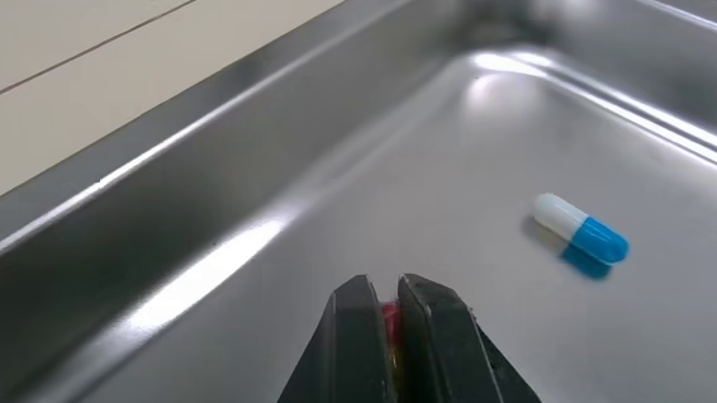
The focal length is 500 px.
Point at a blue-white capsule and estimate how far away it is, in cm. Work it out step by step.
Location: (584, 231)
Opposite edges: (535, 203), (625, 256)
Span in pixels = sqrt((625 - 535)**2 + (256 - 203)**2) = 104 px
True span ~ 2.3 cm
Depth = focal length * true span / span in pixels = 500 * 2.3 / 104 = 11.1 cm
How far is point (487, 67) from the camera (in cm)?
14.8
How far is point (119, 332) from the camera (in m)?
0.093
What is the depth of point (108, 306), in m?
0.092
